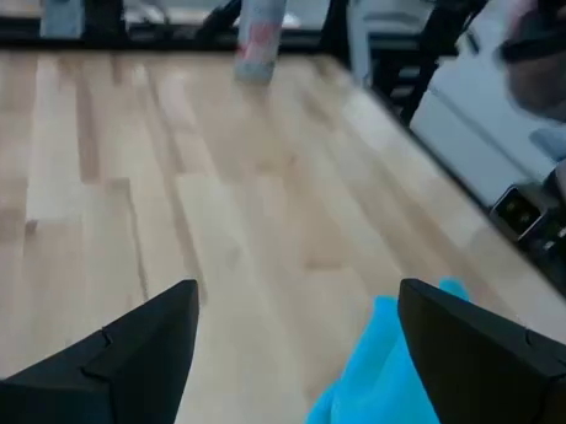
In the gripper frame, the vertical correction needed to align with the soft pale blue cloth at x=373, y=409 is 11.6 cm down.
The scene depth at the soft pale blue cloth is 22.0 cm.
The off-center distance of the soft pale blue cloth from the gripper centerline is 4.9 cm right.
